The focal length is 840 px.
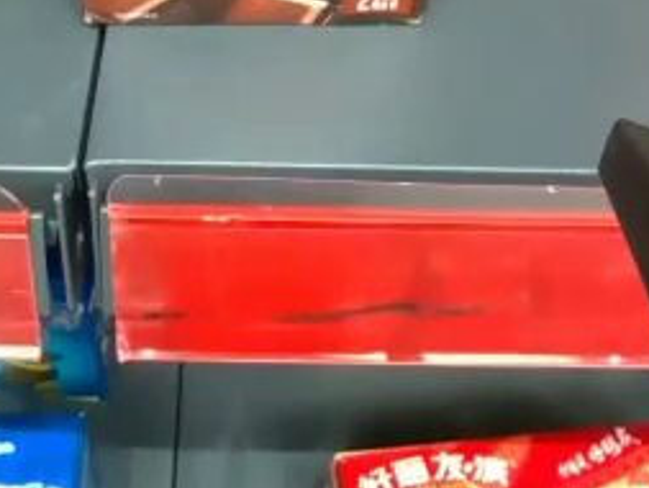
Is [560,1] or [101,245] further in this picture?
[560,1]

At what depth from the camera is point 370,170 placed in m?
0.193

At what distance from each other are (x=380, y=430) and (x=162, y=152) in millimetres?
432

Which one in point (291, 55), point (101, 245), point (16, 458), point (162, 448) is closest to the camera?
point (101, 245)

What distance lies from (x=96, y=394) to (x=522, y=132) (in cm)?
42.1

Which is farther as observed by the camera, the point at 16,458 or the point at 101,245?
the point at 16,458

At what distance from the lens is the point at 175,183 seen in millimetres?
183

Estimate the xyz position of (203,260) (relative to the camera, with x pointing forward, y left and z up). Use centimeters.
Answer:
(19.2, 2.8, -0.4)

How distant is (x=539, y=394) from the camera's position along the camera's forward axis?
0.612m

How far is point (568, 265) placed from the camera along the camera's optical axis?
0.661ft

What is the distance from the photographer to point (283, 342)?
206mm

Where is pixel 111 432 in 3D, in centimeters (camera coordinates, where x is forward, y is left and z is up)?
(56.9, 14.5, -12.8)

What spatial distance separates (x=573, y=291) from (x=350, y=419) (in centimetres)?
40.4

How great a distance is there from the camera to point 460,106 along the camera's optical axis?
0.208 m

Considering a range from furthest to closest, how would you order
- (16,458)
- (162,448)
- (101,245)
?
(162,448), (16,458), (101,245)

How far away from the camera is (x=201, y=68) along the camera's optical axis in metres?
0.208

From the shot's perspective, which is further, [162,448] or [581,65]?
[162,448]

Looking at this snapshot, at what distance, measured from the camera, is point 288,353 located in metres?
0.208

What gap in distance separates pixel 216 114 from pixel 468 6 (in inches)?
3.11

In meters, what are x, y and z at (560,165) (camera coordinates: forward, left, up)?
(0.200, -0.054, 0.018)

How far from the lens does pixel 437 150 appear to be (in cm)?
19.9

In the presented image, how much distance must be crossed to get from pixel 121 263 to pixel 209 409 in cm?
41.3
